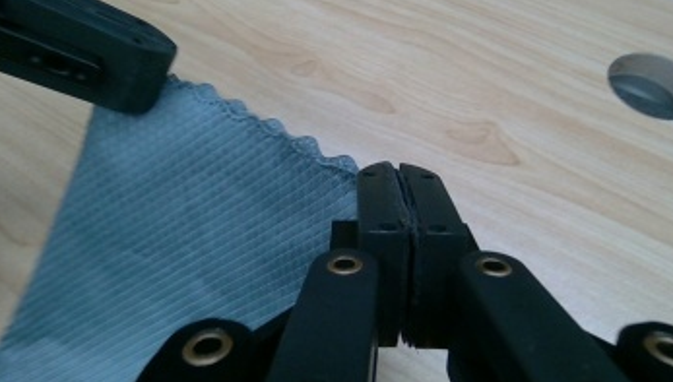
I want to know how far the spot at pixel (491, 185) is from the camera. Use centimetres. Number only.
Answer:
19.4
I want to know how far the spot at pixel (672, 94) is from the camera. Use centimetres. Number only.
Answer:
22.4
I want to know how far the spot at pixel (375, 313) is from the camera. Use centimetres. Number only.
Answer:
6.3
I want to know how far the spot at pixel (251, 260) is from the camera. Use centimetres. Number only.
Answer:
12.8
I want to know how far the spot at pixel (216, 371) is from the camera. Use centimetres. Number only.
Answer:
5.5
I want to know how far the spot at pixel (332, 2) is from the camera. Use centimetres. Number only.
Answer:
26.5
